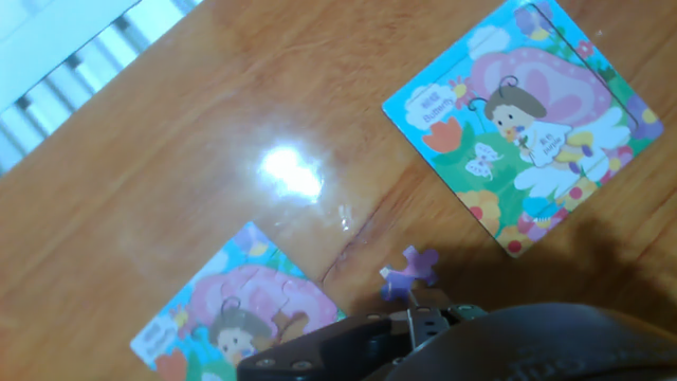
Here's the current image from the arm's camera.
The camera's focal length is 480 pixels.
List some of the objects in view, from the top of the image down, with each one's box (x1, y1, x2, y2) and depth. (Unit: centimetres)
colorful butterfly puzzle board: [383, 0, 663, 257], 35.0 cm
colorful butterfly puzzle board: [131, 222, 345, 381], 34.3 cm

